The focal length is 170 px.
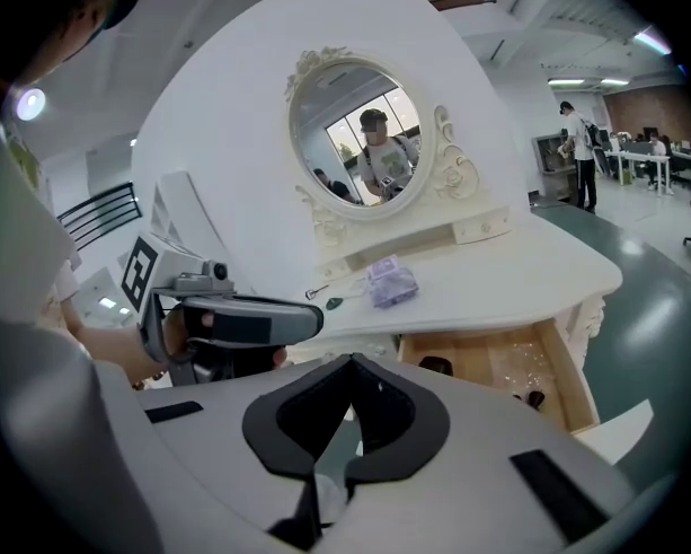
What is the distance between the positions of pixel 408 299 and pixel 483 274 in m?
0.171

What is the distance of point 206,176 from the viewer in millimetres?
887

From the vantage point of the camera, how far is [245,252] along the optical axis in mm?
1100

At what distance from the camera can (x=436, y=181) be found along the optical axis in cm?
46.7

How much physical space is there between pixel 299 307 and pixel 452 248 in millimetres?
493

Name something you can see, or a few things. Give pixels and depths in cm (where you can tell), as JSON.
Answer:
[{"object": "oval mirror", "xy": [372, 139]}, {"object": "drawer", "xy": [496, 363], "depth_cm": 25.4}, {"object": "dryer", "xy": [436, 367]}]

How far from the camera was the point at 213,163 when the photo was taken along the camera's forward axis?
0.805 metres

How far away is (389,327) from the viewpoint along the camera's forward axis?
32.6cm

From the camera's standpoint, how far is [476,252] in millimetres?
375

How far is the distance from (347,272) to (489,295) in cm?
47.8

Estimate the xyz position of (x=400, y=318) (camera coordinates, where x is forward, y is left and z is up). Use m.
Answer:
(0.326, -0.110, -0.084)

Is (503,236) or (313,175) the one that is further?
(313,175)

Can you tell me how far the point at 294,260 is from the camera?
3.051 ft

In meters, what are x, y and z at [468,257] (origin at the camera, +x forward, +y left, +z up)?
(0.374, -0.311, 0.047)

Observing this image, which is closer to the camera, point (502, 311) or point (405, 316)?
point (502, 311)

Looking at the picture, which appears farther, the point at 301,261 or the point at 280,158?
the point at 301,261

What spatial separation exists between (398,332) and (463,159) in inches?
21.44

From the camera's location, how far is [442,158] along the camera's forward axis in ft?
1.387
